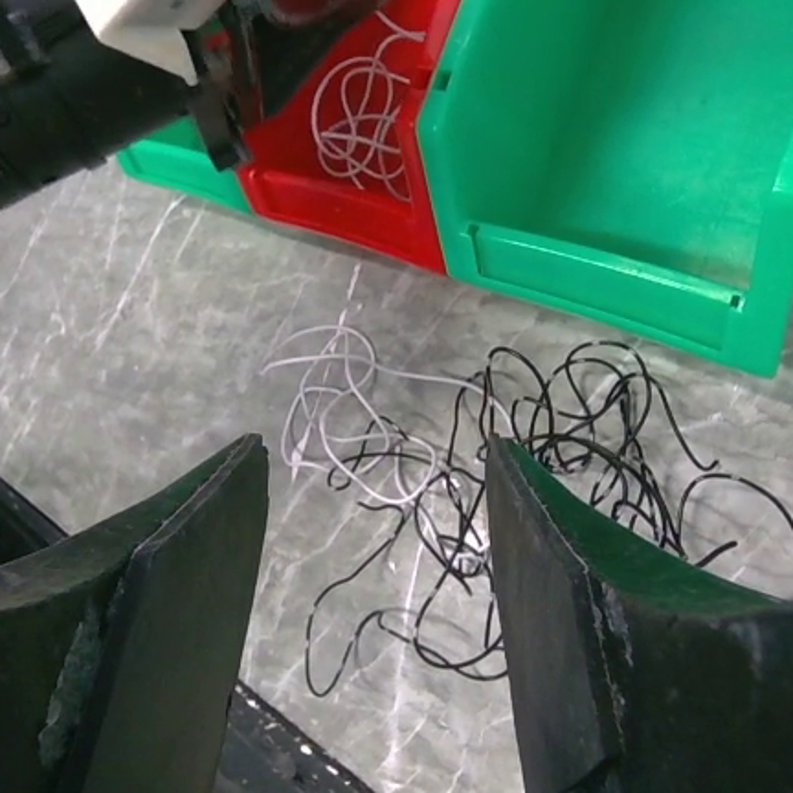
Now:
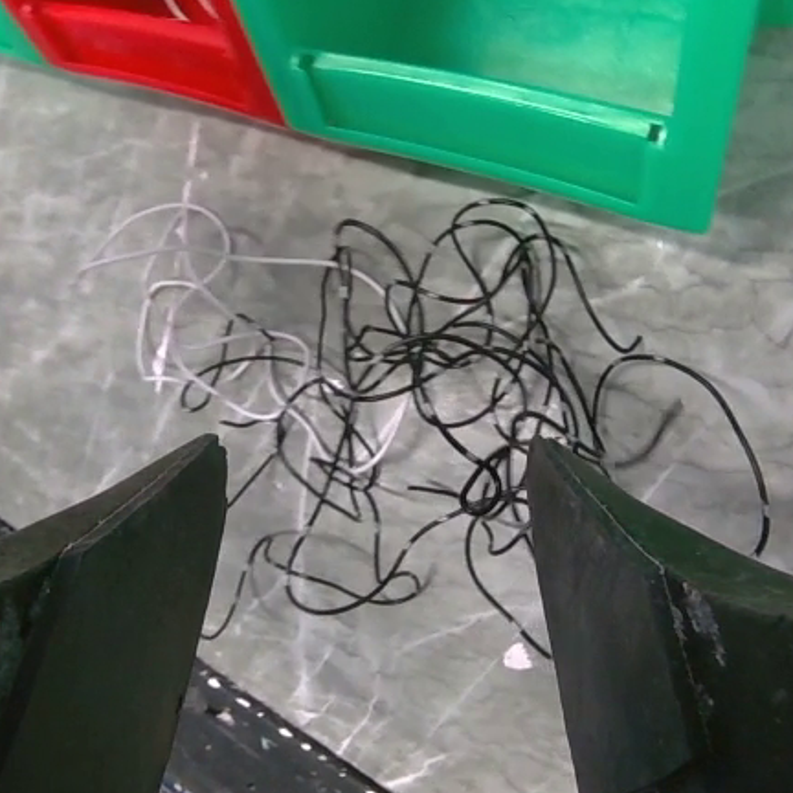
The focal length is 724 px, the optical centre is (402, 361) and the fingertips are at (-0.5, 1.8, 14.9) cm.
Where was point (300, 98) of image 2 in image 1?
[462, 255]
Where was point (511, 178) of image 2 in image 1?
[619, 326]
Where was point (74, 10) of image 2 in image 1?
[287, 177]
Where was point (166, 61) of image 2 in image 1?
[355, 219]
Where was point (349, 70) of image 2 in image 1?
[503, 239]
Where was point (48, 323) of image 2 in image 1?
[202, 415]
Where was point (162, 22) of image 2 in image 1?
[355, 192]
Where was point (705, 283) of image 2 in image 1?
[772, 420]
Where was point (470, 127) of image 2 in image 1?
[596, 286]
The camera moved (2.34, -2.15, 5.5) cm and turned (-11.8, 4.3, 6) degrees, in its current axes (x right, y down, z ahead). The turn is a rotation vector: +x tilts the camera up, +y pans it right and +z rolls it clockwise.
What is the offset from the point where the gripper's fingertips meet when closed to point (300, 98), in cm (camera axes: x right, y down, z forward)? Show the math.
Match in image 1: (462, 255)
Lens distortion: small
Without the rotation = (462, 255) rotated by (11.8, -4.3, -6) degrees = (389, 93)
Shift in x = 389 − 300 = 89 px
Pixels from centre = 389 − 402 = -13 px
Depth = (focal length × move right − pixels from centre × move ahead) / shift = (724 × 2.34 − (-13) × 5.5) / 89 = (1694.16 − (-71.5)) / 89 = 1765.66 / 89 = 19.8 cm
Right of the camera = (x − centre x) × depth / focal length = (300 − 402) × 19.8 / 724 = -2.8 cm
Down from the camera = (y − centre y) × depth / focal length = (98 − 361) × 19.8 / 724 = -7.2 cm
From the fingertips = (right, down, depth) − fingertips = (-2.8, -7.2, 19.8) − (-0.5, 1.8, 14.9) = (-2.3, -9.0, 4.9) cm
Between the fingers? no
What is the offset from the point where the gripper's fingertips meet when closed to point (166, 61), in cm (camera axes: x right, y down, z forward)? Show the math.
Match in image 1: (355, 219)
Lens distortion: small
Without the rotation = (355, 219) rotated by (11.8, -4.3, -6) degrees = (271, 63)
Shift in x = 271 − 166 = 105 px
Pixels from centre = 271 − 402 = -131 px
Depth = (focal length × move right − pixels from centre × move ahead) / shift = (724 × 2.34 − (-131) × 5.5) / 105 = (1694.16 − (-720.5)) / 105 = 2414.66 / 105 = 23.0 cm
Right of the camera = (x − centre x) × depth / focal length = (166 − 402) × 23.0 / 724 = -7.5 cm
Down from the camera = (y − centre y) × depth / focal length = (61 − 361) × 23.0 / 724 = -9.5 cm
From the fingertips = (right, down, depth) − fingertips = (-7.5, -9.5, 23.0) − (-0.5, 1.8, 14.9) = (-7.0, -11.3, 8.1) cm
Between the fingers? no
